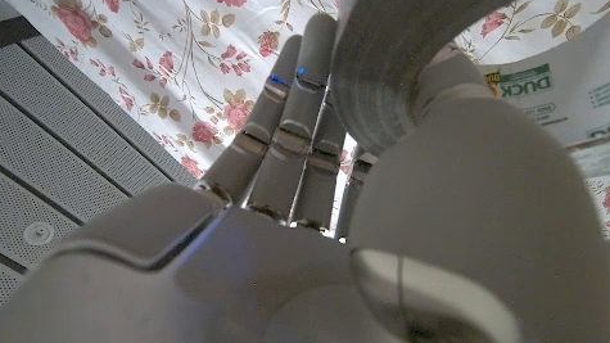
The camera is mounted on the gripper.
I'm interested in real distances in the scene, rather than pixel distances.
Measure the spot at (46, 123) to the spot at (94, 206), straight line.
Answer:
That's roughly 33.7 centimetres.
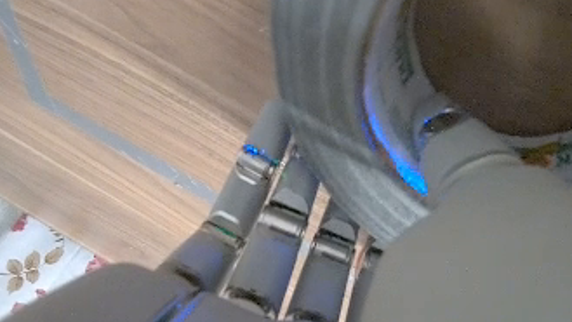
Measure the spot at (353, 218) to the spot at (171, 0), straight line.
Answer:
That's roughly 11.1 centimetres.
